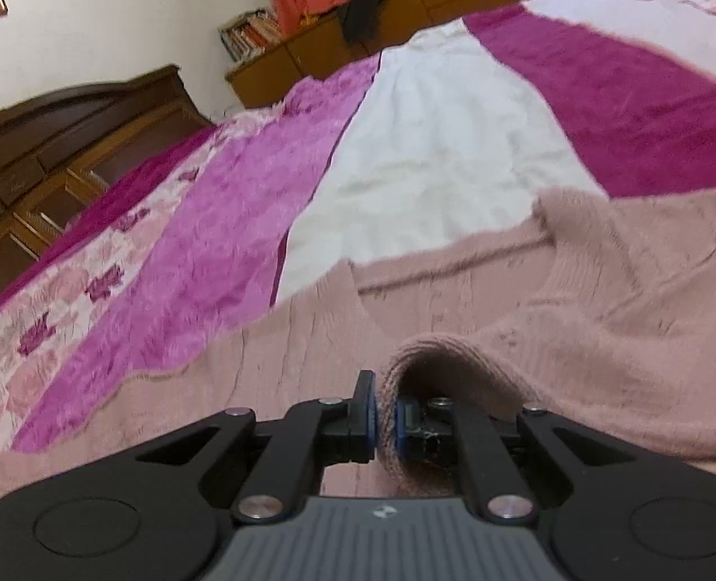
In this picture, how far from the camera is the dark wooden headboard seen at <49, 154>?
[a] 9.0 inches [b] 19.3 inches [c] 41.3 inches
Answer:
c
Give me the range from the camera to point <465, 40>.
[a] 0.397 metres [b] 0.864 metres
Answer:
b
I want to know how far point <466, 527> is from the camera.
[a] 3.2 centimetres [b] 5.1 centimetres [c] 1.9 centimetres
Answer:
b
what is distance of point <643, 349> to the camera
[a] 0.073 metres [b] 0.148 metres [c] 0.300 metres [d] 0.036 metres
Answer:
b
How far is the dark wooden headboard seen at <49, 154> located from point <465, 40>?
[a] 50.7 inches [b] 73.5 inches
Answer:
a
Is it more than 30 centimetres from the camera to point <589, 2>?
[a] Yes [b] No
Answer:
a
